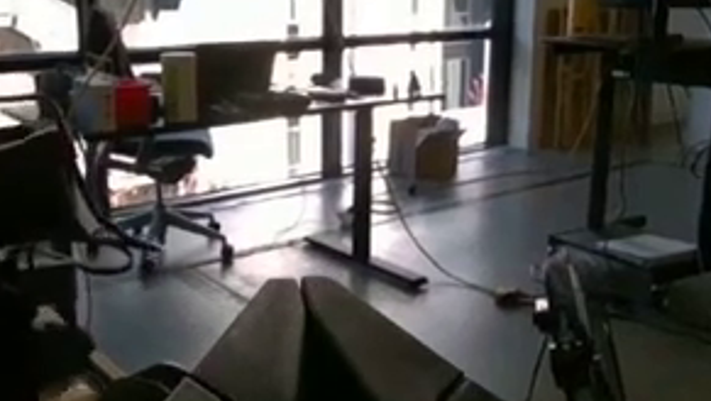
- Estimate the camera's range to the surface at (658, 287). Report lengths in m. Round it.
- 3.35 m
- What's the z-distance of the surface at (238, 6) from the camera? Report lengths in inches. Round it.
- 168 in
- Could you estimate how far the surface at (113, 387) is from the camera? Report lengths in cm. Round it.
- 57 cm
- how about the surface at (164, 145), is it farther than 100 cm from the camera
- yes
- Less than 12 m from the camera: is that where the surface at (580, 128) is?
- yes
